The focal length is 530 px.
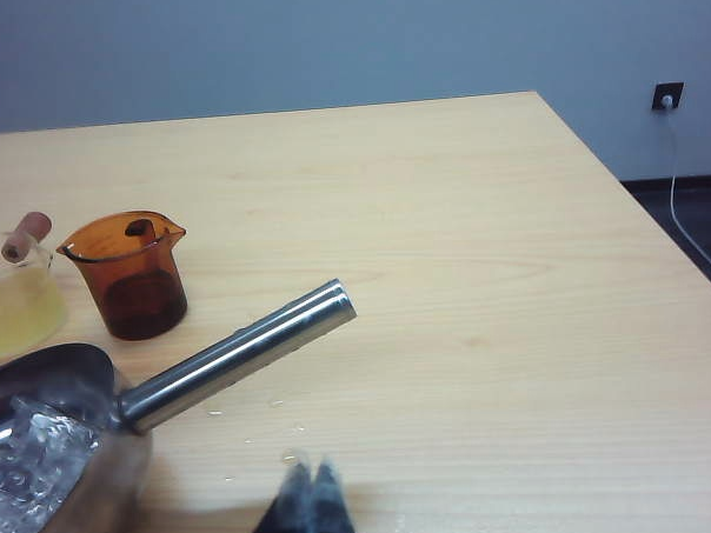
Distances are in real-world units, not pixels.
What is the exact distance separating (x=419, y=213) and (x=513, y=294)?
12.5 centimetres

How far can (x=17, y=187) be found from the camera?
1.787 feet

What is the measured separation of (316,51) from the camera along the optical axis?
1.62 m

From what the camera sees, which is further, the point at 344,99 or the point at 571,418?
the point at 344,99

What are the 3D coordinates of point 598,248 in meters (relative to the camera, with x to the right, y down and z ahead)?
(0.169, -0.012, 0.371)

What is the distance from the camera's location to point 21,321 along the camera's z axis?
1.069ft

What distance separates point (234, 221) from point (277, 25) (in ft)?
4.30

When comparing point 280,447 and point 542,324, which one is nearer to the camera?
point 280,447

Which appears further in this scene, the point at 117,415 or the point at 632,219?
the point at 632,219

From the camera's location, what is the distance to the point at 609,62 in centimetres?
166.7

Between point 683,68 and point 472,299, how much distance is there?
1775 mm

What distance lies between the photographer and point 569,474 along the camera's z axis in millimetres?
231

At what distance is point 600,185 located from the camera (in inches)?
17.67

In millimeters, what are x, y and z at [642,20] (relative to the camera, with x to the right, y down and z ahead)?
(857, -736, 1592)

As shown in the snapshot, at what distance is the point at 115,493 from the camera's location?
205 mm

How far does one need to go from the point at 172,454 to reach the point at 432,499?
0.12m

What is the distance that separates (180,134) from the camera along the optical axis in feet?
2.10
